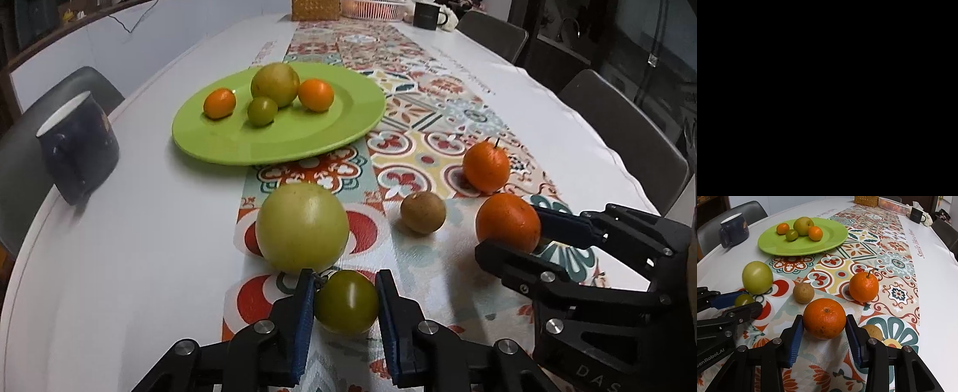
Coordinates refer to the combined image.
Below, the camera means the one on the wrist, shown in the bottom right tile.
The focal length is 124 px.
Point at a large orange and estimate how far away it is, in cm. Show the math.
Location: (824, 318)
Endpoints: (802, 318), (846, 318)
Span in pixels = 846 - 802 = 44 px
Physical span ≈ 4.0 cm
Distance = focal length · physical span / span in pixels = 124 · 4.0 / 44 = 11.3 cm
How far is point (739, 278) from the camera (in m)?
0.19
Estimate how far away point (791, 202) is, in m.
1.12
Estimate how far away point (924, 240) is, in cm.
35.6
